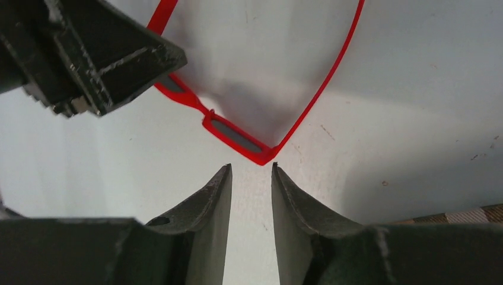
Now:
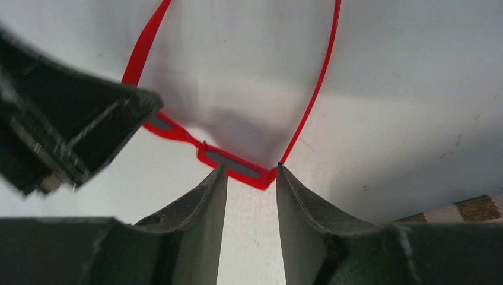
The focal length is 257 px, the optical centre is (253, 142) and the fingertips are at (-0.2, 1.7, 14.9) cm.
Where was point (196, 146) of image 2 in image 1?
[203, 113]
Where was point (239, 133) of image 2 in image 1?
[249, 107]
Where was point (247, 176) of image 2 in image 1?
[248, 149]
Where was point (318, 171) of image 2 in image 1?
[336, 161]
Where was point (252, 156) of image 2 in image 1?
[256, 131]
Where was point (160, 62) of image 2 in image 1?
[179, 28]
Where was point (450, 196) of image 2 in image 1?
[477, 200]
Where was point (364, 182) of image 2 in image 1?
[384, 177]
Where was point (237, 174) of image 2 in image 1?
[239, 147]
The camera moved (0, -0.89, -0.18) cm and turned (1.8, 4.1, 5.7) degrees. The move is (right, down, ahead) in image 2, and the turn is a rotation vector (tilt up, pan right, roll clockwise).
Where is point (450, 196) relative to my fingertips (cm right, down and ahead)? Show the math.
In image 1: (477, 200)
Lens distortion: small
With the camera's turn undone = (477, 200) rotated by (-1.8, -4.1, -5.7) degrees = (452, 184)
Shift in y = 184 - 196 = -12 px
Pixels from centre = 184 - 142 = 42 px
Depth = (focal length * move down - pixels from centre * move ahead) / shift = (257 * (-0.89) - 42 * (-0.18)) / (-12) = (-228.73 - (-7.56)) / (-12) = -221.17 / (-12) = 18.4 cm
Right of the camera ≈ 14.3 cm
Down from the camera ≈ 3.9 cm
Offset = (right, down, depth) - fingertips = (14.3, 3.9, 18.4) - (-0.2, 1.7, 14.9) = (14.5, 2.2, 3.5) cm
Between the fingers? no
